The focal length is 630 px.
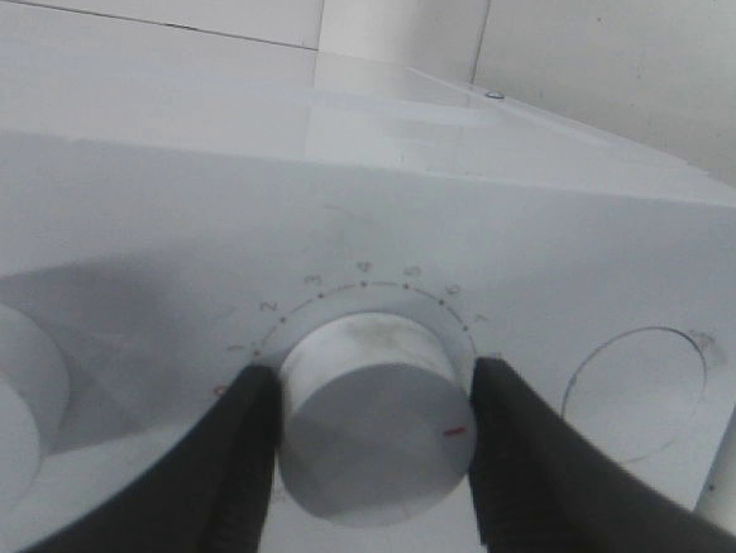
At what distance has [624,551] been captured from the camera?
0.221ft

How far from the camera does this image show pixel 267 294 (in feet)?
0.364

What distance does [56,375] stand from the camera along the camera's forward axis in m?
0.106

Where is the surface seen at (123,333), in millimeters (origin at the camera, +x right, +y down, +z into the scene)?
(-42, 10, 110)

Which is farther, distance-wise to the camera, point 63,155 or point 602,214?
point 602,214

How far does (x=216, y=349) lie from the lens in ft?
0.373

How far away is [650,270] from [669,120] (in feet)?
0.308

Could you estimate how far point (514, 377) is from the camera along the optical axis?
113 millimetres

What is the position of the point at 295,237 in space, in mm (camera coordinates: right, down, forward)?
(-13, -7, 109)

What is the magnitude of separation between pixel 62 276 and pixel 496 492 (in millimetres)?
77

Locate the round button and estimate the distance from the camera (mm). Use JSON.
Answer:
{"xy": [629, 390], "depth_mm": 137}

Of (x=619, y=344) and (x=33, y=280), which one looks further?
(x=619, y=344)

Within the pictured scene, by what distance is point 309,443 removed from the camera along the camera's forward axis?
107 mm

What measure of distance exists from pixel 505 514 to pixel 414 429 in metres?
0.023

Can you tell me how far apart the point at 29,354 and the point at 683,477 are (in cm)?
14.0

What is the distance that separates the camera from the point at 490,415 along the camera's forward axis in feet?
0.338

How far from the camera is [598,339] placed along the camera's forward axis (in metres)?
0.130

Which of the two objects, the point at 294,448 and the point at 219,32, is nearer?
the point at 294,448
